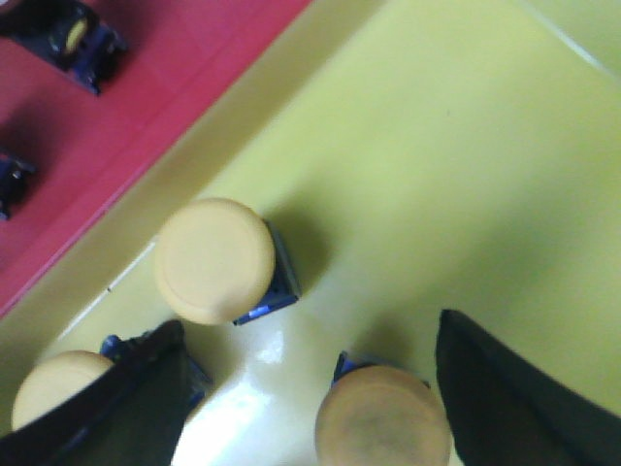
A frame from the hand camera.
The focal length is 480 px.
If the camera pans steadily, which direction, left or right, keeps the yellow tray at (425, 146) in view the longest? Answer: Right.
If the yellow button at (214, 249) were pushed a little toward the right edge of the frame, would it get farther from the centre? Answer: No.
